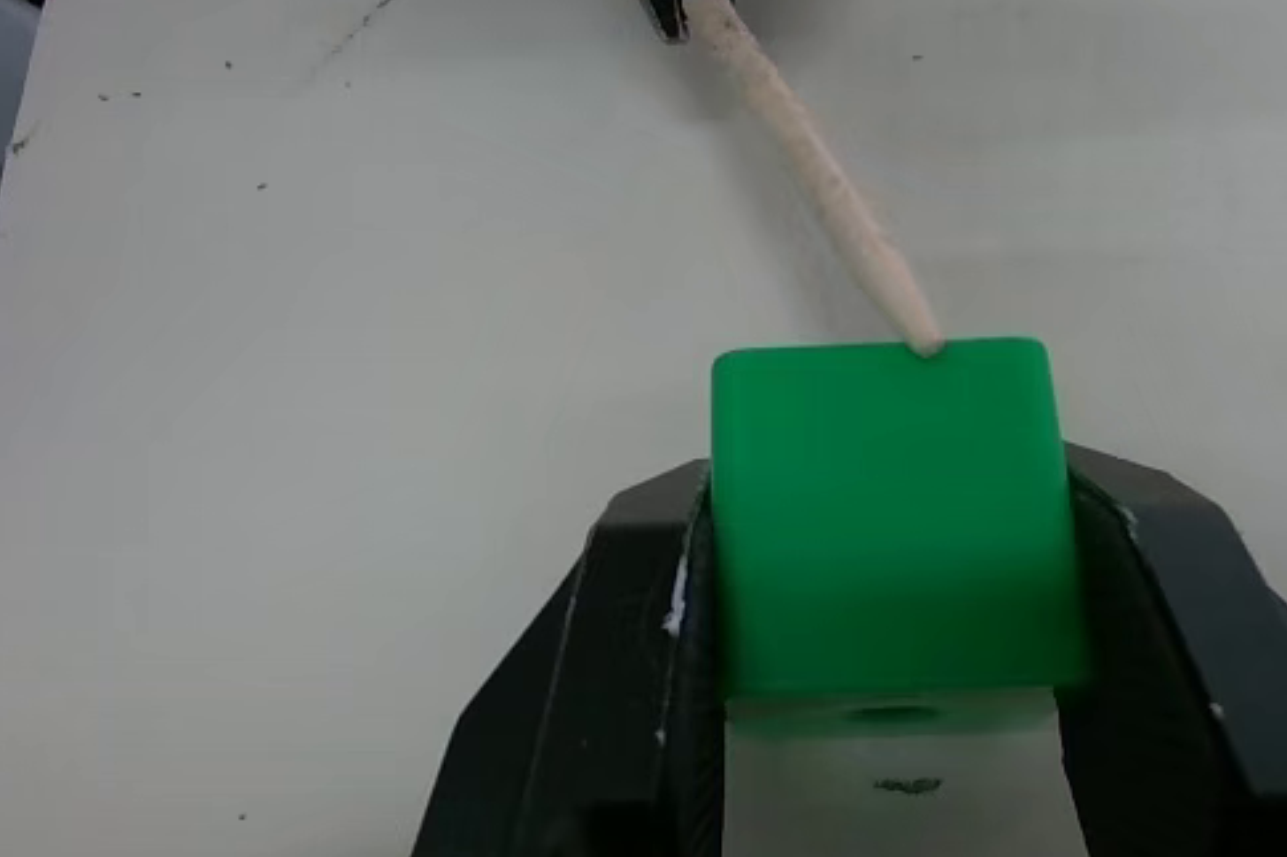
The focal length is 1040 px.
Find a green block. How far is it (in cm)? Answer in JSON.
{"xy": [892, 510], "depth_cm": 7.8}
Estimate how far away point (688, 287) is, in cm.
11.2
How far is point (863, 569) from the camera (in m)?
0.076
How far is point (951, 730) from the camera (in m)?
0.087
